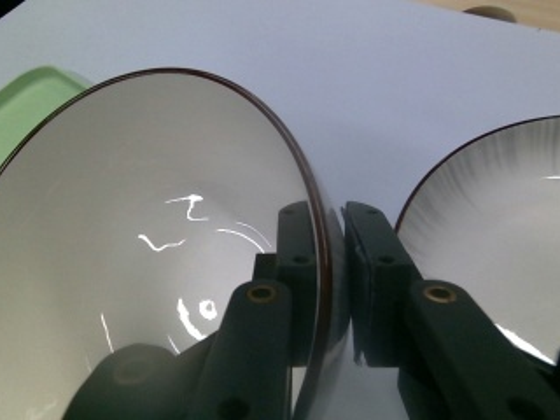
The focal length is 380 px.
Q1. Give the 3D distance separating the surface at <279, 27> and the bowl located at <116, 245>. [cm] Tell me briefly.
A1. About 26.0 centimeters apart.

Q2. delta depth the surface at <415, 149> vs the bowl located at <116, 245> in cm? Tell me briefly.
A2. 8.4 centimeters more distance.

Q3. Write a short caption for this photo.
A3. Robot gripper at a bowl's rim

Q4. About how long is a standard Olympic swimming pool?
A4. A standard Olympic swimming pool is 50 metres long.

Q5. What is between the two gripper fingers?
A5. The left bowl's rim

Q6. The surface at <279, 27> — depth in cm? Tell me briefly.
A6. About 33.3 centimeters.

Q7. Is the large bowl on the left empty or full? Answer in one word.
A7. Empty

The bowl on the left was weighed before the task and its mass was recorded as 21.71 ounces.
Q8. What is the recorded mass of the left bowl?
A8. 21.71 ounces

